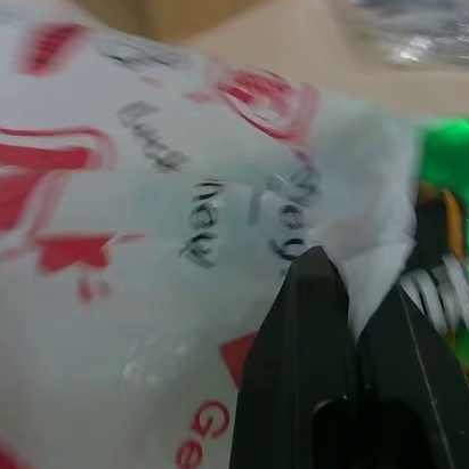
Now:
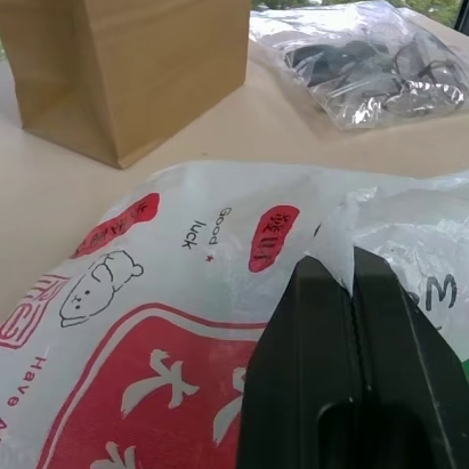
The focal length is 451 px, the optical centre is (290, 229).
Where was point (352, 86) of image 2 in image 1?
[404, 17]
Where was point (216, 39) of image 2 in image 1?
out of view
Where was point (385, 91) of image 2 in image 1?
[437, 31]
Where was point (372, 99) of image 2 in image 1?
[422, 37]
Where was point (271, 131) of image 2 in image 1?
[311, 48]
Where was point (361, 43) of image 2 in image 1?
out of view
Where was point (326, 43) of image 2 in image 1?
out of view
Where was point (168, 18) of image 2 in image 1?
out of view
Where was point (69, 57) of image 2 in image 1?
out of view
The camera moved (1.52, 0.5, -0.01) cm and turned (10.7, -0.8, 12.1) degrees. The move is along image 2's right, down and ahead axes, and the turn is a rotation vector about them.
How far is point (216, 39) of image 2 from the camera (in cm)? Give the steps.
Same point in image 1: out of view, so can't triangulate
Estimated depth ≈ 38.2 cm
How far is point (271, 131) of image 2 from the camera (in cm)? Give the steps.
Same point in image 1: (311, 48)
Lens distortion: small
With the camera's turn undone = (311, 48) rotated by (-10.7, 0.8, -12.1) degrees = (288, 138)
Disparity in x = 288 − 271 = 17 px
Pixels from centre = 288 − 290 = -2 px
Depth = (focal length × move right − pixels from centre × move ahead) ÷ disparity = (451 × 1.52 − (-2) × (-0.01)) ÷ 17 = (685.52 − 0.02) ÷ 17 = 685.5 ÷ 17 = 40.3 cm
